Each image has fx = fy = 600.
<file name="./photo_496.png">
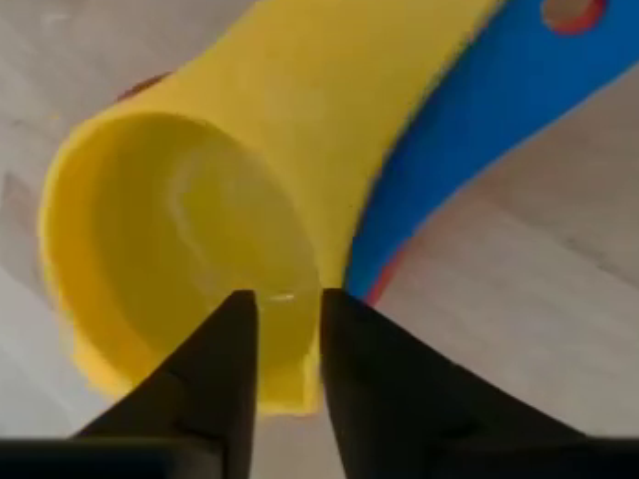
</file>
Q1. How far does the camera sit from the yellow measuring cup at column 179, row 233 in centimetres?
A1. 15.0

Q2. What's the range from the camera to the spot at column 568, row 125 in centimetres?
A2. 14.9

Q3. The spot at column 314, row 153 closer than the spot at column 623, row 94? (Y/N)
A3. Y

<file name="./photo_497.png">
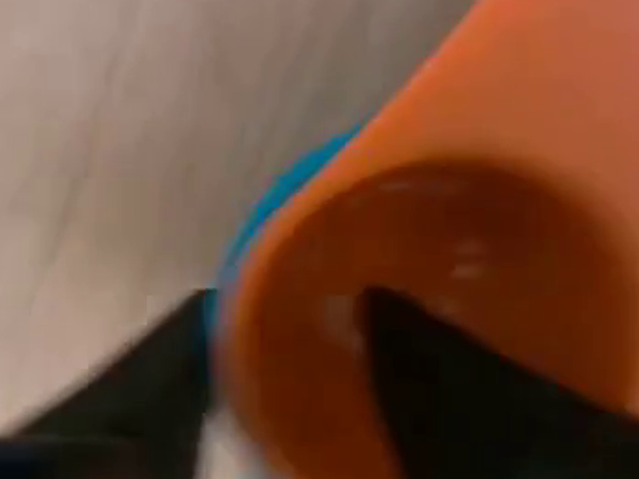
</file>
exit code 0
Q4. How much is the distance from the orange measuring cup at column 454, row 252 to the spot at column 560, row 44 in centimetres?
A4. 3.8

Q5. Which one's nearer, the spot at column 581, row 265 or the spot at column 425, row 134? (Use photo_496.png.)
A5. spot at column 425, row 134

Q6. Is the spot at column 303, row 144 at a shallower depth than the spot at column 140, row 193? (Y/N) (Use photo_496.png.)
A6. Y

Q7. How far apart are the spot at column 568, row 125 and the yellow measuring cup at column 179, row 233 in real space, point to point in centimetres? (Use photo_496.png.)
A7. 9.8

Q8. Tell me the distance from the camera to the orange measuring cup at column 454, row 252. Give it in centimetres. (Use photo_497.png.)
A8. 11.1

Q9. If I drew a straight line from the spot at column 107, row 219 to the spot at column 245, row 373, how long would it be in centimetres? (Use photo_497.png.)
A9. 3.7

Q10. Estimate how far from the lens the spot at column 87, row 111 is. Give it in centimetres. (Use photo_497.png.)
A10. 9.8

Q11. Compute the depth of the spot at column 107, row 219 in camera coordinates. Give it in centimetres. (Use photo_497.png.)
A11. 10.5

